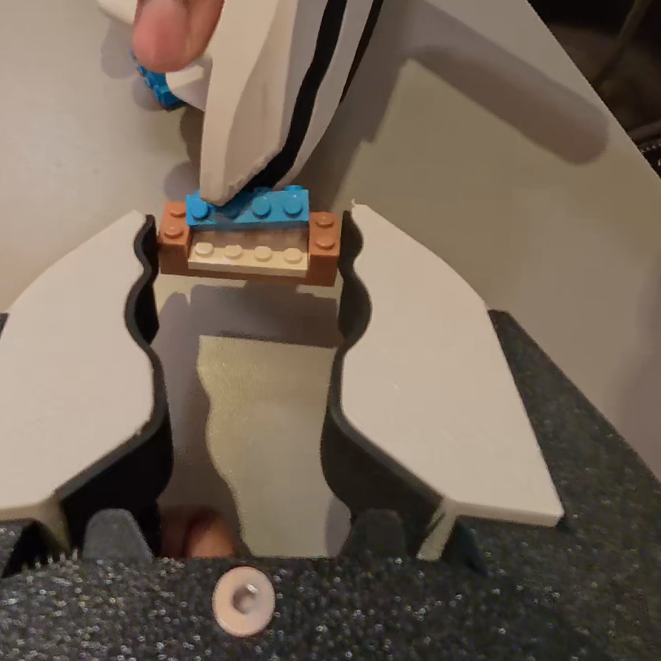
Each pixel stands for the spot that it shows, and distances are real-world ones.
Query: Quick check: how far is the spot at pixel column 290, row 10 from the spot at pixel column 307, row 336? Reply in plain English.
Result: The distance separating the spot at pixel column 290, row 10 and the spot at pixel column 307, row 336 is roughly 10.2 centimeters.
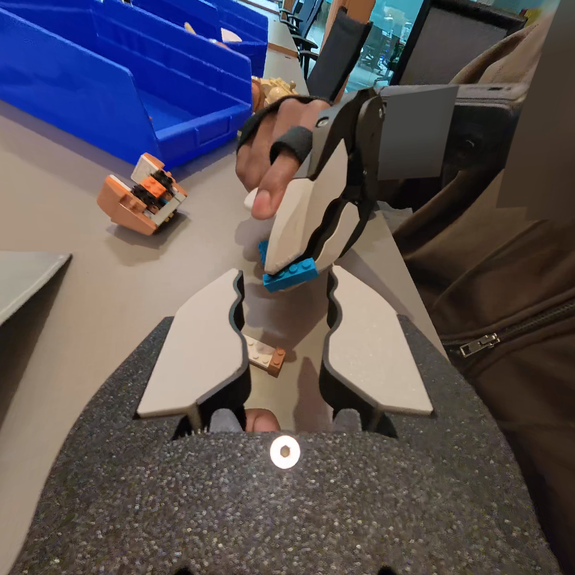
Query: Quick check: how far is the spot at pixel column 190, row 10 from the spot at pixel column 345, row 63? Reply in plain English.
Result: The distance separating the spot at pixel column 190, row 10 and the spot at pixel column 345, row 63 is roughly 46.8 centimeters.
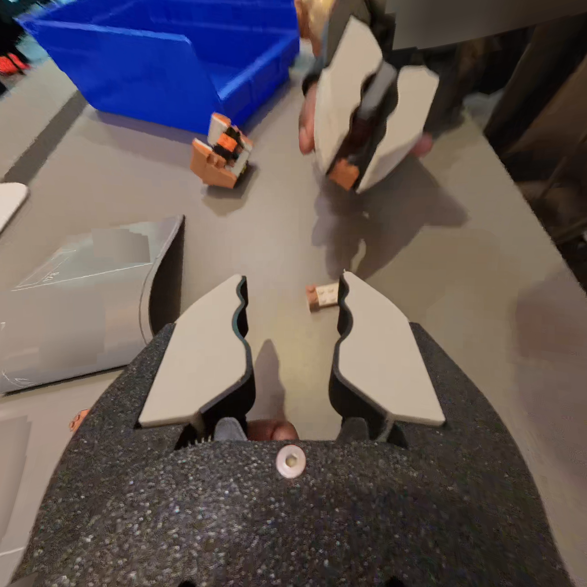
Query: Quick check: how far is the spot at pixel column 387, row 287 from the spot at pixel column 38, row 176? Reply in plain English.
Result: The distance separating the spot at pixel column 387, row 287 and the spot at pixel column 38, row 176 is roughly 45.4 centimeters.
